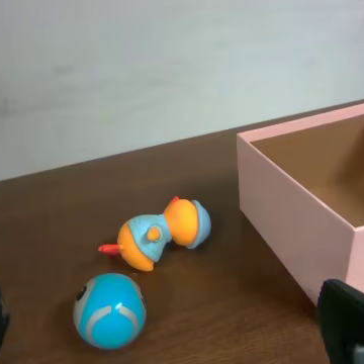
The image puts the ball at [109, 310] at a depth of 0.25m.
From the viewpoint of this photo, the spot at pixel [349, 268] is 0.23m away.
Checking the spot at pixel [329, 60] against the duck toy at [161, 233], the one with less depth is the duck toy at [161, 233].
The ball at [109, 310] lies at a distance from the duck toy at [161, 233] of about 0.10m.
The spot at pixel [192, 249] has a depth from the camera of 0.37m.
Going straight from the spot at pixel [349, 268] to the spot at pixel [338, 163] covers 0.22m.
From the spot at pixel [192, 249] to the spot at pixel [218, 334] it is 0.11m.
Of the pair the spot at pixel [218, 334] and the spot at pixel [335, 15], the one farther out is the spot at pixel [335, 15].
